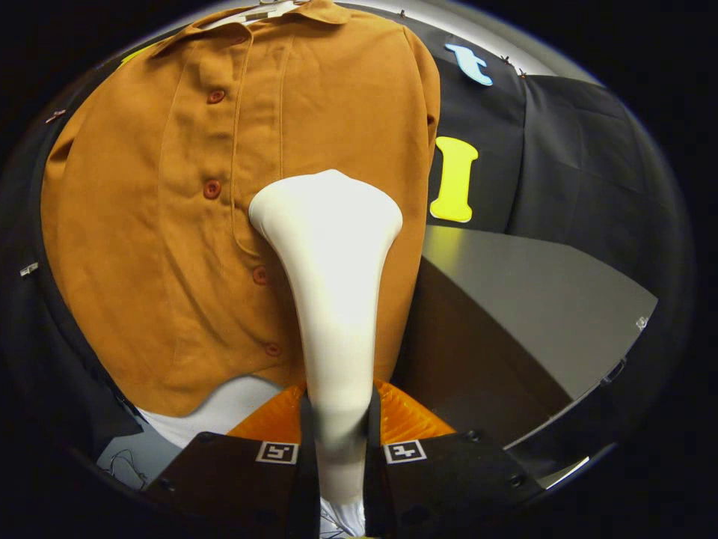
(1) The spot at (341, 428) and the spot at (149, 220): how much farther off is the second one, in centimetres? No need to be exact. Just the number.
Solution: 4
(2) Between the spot at (321, 260) and the spot at (176, 264), what's closest to the camera?
Solution: spot at (321, 260)
(3) What's the 3D distance the spot at (149, 220) to the spot at (176, 264), in centimetres? No need to be exact. Just the number.
Solution: 5
(4) Work out how far the spot at (425, 243) is from the camera's viewpoint. (in centimetres) No need to be exact. Just the number.
Solution: 25
